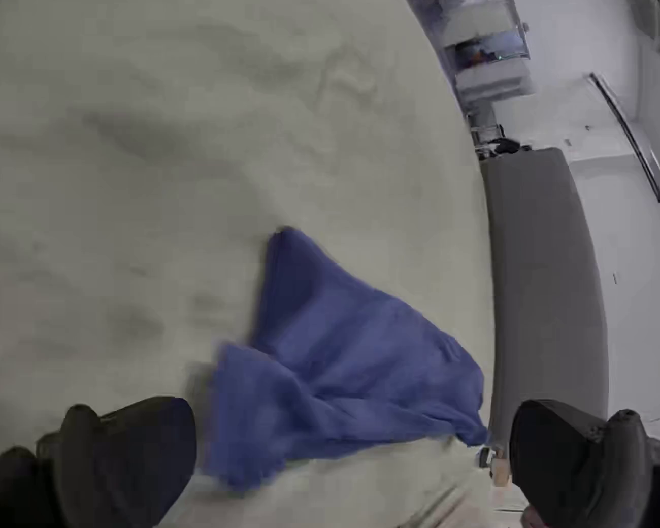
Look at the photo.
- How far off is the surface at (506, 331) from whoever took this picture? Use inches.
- Roughly 41.1 in.
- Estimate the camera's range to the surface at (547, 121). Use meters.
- The surface at (547, 121) sits about 5.860 m away.
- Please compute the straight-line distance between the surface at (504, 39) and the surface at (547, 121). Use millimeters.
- approx 2674 mm
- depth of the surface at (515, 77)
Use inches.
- 179.3 in, roughly.
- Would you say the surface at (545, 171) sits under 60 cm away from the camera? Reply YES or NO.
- NO
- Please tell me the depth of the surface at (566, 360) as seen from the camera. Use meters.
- The camera is 0.832 m from the surface at (566, 360).
